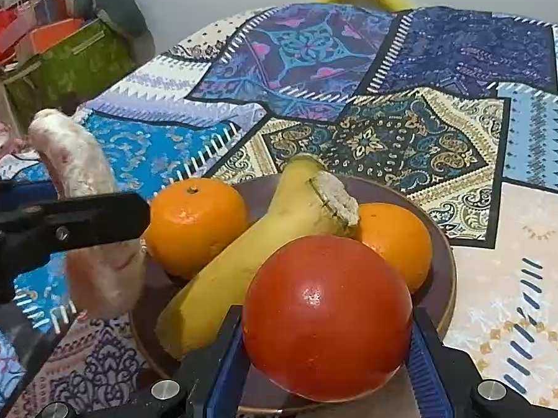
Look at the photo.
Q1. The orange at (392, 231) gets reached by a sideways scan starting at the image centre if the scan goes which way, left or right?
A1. right

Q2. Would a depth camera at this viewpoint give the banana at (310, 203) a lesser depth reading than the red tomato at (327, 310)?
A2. no

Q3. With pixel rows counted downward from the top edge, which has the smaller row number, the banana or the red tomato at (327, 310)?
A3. the banana

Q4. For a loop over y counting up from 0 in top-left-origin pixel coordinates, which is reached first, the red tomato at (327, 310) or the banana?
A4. the banana

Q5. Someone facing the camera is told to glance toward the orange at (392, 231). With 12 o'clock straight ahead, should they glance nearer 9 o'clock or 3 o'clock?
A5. 9 o'clock

